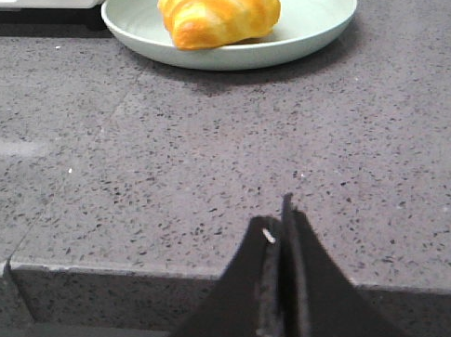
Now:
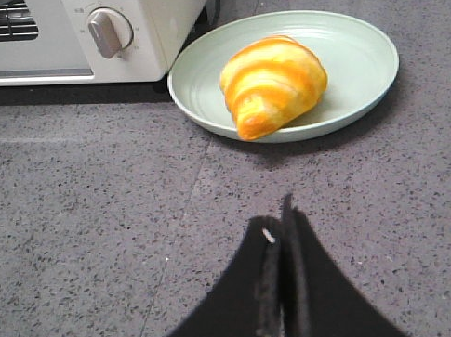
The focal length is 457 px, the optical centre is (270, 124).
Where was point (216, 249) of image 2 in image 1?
[134, 161]
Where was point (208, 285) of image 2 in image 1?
[119, 195]
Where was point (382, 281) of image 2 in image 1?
[328, 192]
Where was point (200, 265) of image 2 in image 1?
[111, 176]
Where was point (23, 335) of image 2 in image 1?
out of view
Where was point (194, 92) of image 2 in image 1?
[133, 27]
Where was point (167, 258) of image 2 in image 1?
[72, 169]
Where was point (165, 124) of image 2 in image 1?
[93, 56]
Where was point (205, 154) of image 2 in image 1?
[136, 81]
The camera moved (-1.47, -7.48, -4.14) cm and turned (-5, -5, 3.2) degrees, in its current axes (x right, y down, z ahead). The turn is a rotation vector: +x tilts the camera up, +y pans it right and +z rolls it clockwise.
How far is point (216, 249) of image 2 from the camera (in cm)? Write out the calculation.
Same point in image 1: (134, 161)
Lens distortion: small
Corrected for the turn = (134, 161) rotated by (5, 5, -3.2) degrees = (178, 127)
Disparity in y = 127 − 249 = -122 px
Pixels from centre = 127 − 124 = 3 px
Depth = (focal length × move down − pixels from centre × move ahead) ÷ disparity = (457 × (-7.48) − 3 × (-4.14)) ÷ (-122) = (-3418.36 − (-12.42)) ÷ (-122) = -3405.94 ÷ (-122) = 27.9 cm
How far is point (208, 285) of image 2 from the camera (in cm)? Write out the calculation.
Same point in image 1: (119, 195)
Lens distortion: small
Corrected for the turn = (119, 195) rotated by (5, 5, -3.2) degrees = (166, 160)
Disparity in y = 160 − 285 = -125 px
Pixels from centre = 160 − 124 = 36 px
Depth = (focal length × move down − pixels from centre × move ahead) ÷ disparity = (457 × (-7.48) − 36 × (-4.14)) ÷ (-125) = (-3418.36 − (-149.04)) ÷ (-125) = -3269.32 ÷ (-125) = 26.2 cm
